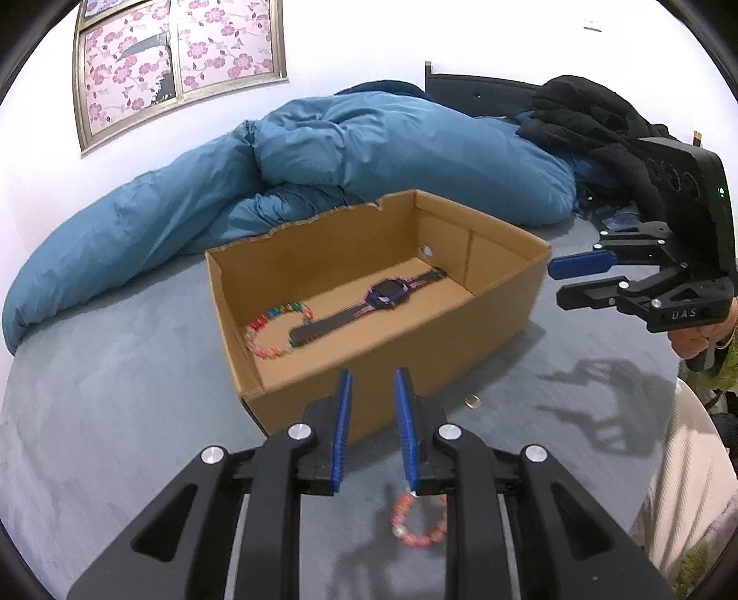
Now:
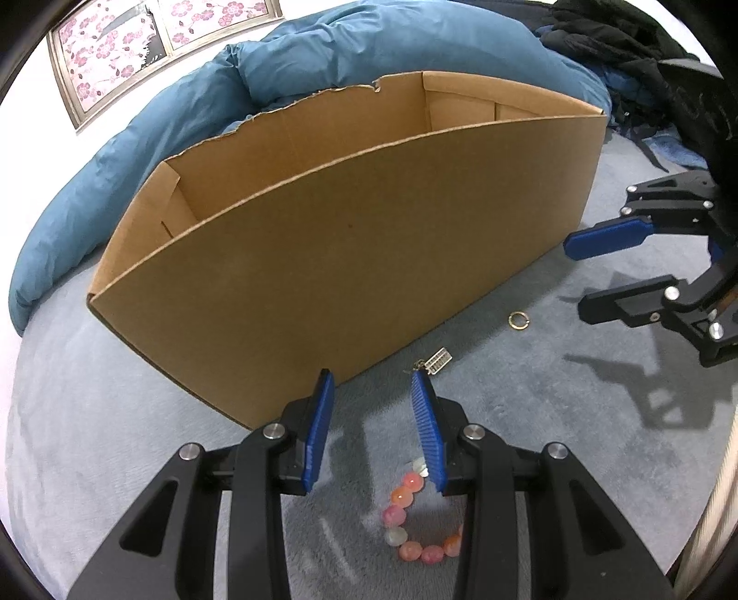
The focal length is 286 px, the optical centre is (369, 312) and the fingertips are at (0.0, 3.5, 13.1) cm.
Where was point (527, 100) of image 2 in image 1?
[495, 232]
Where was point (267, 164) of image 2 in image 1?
[290, 267]
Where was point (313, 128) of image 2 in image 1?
[330, 239]
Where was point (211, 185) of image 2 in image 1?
[246, 280]
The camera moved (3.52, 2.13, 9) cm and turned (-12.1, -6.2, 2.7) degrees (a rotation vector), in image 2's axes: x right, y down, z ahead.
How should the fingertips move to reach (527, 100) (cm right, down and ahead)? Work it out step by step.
Same point in image 1: (495, 232)
Lens distortion: too large to triangulate
Depth by eye ≈ 16.2 cm
Right of the camera ≈ 13.3 cm
Down from the camera ≈ -17.8 cm
Offset = (right, down, depth) - fingertips = (13.3, -17.8, 16.2) - (0.0, 3.5, 13.1) = (13.3, -21.3, 3.1) cm
Between the fingers? no
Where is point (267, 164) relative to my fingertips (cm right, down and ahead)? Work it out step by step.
Same point in image 1: (290, 267)
Lens distortion: too large to triangulate
Depth by eye ≈ 24.0 cm
Right of the camera ≈ -9.9 cm
Down from the camera ≈ -14.5 cm
Offset = (right, down, depth) - fingertips = (-9.9, -14.5, 24.0) - (0.0, 3.5, 13.1) = (-9.9, -18.0, 10.9) cm
Between the fingers? no
